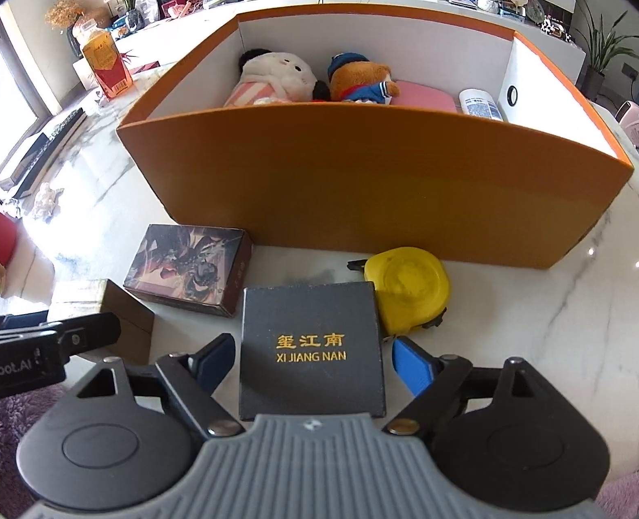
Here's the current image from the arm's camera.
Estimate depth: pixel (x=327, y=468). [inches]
Seen from the camera, pixel (x=327, y=468) lies at a depth of 1.7 inches.
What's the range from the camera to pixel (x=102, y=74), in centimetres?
Looking through the camera, pixel (x=102, y=74) is about 37.1 centimetres away.
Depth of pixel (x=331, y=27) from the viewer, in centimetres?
The camera sees pixel (x=331, y=27) at a depth of 23.6 centimetres.
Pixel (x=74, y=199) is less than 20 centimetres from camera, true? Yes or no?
no
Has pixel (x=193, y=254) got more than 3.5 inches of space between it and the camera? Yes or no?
yes
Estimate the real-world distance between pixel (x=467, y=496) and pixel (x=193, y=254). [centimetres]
Straight-line distance, pixel (x=467, y=496) to pixel (x=193, y=254): 19.5 centimetres.
